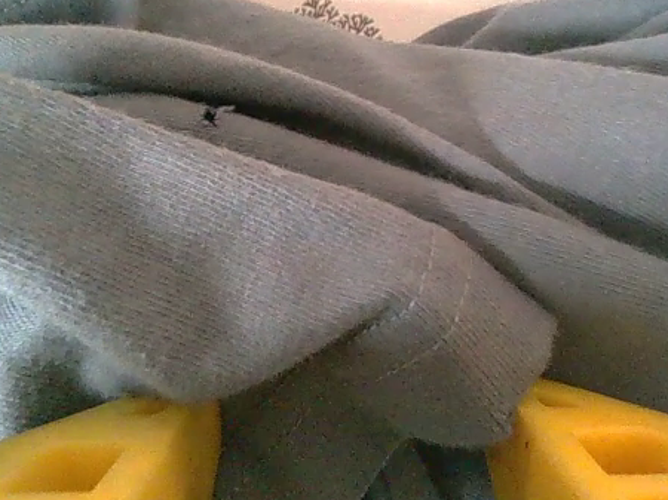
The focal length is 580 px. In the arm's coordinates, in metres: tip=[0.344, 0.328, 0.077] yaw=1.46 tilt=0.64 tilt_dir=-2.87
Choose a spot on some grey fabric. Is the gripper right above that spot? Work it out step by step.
Grey fabric: at (563, 187)
Where the gripper would land: (351, 401)
Offset right in the image ≈ 0.035 m
Offset up in the image ≈ 0.032 m
Image right, in the arm's axes = (cos(yaw), sin(yaw)) = (cos(1.46), sin(1.46)) = (0.111, 0.994)
Image up, in the arm's axes = (-sin(yaw), cos(yaw)) = (-0.994, 0.111)
Move = offset right × image right + offset up × image up = 0.035 × (0.111, 0.994) + 0.032 × (-0.994, 0.111) = (-0.028, 0.038) m
Goal = tip + move = (0.344, 0.328) + (-0.028, 0.038) = (0.316, 0.366) m
Length of the move = √((-0.028)² + 0.038²) = 0.047 m
Lined up (within 0.02 m)? 0.047 ≥ 0.02, so no
